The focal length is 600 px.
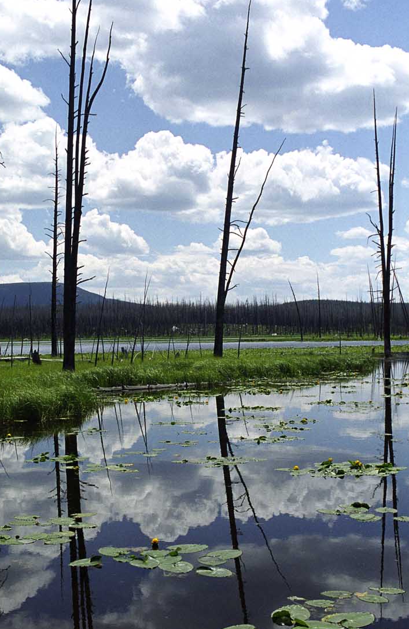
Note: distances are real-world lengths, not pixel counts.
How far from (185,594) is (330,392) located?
39.9ft

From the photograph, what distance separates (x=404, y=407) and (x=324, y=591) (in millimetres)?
9102

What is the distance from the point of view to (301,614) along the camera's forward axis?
10.4 ft

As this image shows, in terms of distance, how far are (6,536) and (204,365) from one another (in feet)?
44.8

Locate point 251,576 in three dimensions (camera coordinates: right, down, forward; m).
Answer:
(0.30, 1.66, 3.77)

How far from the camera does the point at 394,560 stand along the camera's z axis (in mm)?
4022

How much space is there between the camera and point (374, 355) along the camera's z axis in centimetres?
2971

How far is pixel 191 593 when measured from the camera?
3.55 meters

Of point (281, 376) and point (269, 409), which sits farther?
point (281, 376)

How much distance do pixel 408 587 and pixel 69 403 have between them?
9033 mm

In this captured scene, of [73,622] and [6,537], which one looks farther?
[6,537]

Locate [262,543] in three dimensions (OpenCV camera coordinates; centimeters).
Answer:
(43, 169, 439)

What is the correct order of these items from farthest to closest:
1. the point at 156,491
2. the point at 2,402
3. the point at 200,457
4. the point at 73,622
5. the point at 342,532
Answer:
the point at 2,402 > the point at 200,457 > the point at 156,491 > the point at 342,532 > the point at 73,622

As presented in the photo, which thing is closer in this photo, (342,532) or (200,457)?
(342,532)

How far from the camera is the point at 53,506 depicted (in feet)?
17.9

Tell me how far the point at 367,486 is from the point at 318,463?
1.05 metres

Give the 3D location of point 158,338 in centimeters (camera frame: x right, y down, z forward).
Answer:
(-546, 291, 7095)

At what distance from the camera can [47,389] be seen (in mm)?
11507

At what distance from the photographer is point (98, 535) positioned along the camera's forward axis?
4.61 meters

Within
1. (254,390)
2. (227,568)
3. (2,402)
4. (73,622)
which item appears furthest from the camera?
(254,390)

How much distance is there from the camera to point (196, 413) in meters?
11.7

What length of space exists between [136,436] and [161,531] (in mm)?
4582

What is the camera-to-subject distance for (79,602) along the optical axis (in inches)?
134
